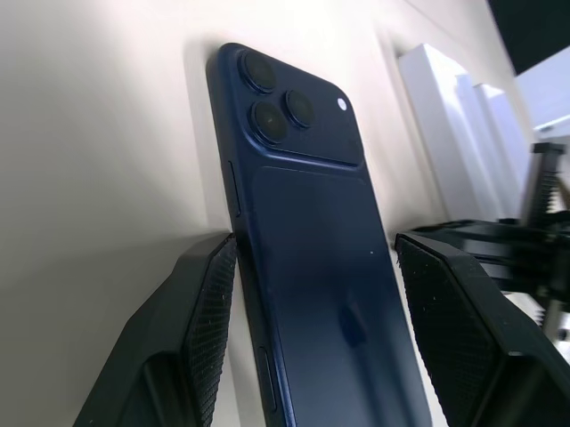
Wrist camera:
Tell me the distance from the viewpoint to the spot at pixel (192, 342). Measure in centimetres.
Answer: Looks like 6.2 centimetres.
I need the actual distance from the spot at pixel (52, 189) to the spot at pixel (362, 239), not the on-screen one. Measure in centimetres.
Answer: I get 10.5 centimetres.
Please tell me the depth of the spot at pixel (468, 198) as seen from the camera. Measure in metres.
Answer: Somewhere near 0.229 metres.
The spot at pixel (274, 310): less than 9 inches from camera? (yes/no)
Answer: Yes
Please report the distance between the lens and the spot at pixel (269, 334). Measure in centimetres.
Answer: About 9.7 centimetres.
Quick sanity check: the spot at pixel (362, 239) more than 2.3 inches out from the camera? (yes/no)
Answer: Yes
